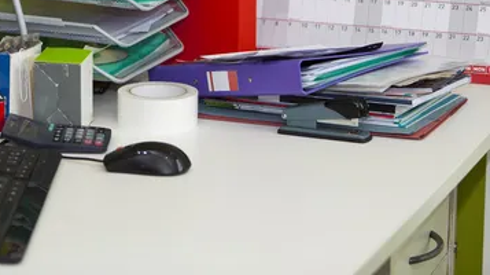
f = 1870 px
the purple binder @ <265, 73> / the spot at pixel <179, 103> distance: 0.1 m
the purple binder camera range: 2.3 m
the spot at pixel <35, 92> z-depth: 2.3 m
the spot at pixel <482, 105> depth from viewpoint: 2.5 m
the spot at pixel <179, 103> depth (from camera): 2.3 m
the spot at pixel <482, 105> / the spot at pixel <35, 92> distance: 0.6 m
